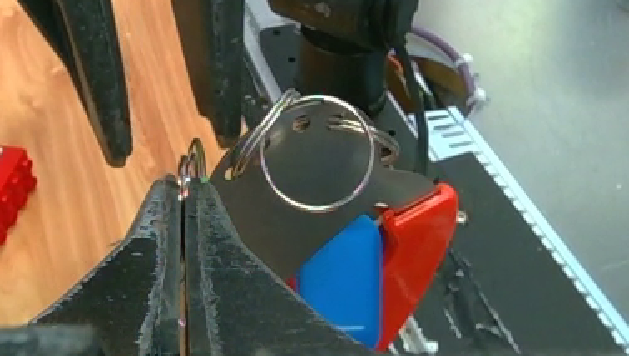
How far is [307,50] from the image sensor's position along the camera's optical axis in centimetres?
49.6

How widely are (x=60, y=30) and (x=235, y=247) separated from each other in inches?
3.26

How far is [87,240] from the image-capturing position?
0.439m

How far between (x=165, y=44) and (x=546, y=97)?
30.0 cm

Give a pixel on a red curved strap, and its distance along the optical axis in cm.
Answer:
(418, 232), 18.8 cm

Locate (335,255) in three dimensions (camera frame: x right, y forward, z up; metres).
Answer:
(0.004, 0.170, -0.017)

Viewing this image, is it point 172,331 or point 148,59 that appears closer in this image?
point 172,331

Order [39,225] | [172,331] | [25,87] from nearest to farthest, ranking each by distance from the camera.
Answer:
1. [172,331]
2. [39,225]
3. [25,87]

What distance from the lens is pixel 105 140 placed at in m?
0.148

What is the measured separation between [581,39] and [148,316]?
60.5cm

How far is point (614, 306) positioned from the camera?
0.437 metres

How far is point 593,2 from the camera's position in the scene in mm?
666

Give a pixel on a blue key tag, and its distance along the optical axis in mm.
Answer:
(345, 278), 171 mm

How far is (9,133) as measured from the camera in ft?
1.640

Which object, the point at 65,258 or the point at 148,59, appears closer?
the point at 65,258

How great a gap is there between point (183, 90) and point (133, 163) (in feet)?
0.282

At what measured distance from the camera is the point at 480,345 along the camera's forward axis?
1.356 ft

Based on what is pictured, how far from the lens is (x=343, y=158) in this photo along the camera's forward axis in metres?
0.161

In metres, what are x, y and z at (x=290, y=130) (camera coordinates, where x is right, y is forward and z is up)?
(-0.006, 0.152, 0.010)
